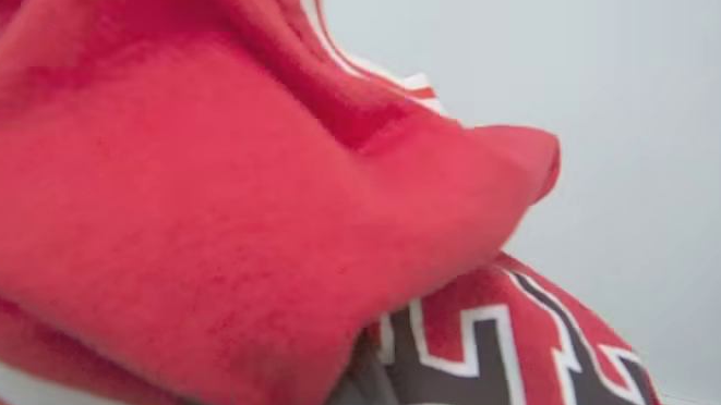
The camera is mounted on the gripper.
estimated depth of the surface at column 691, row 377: 69 centimetres
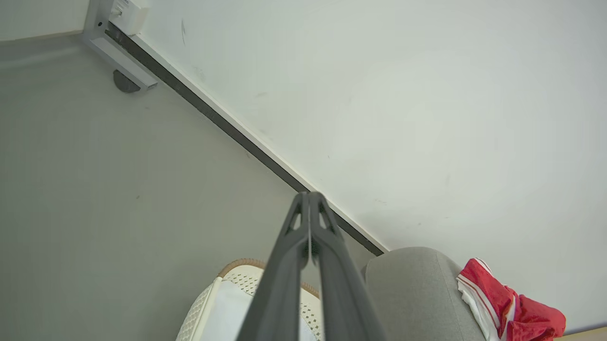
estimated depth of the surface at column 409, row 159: 76 centimetres
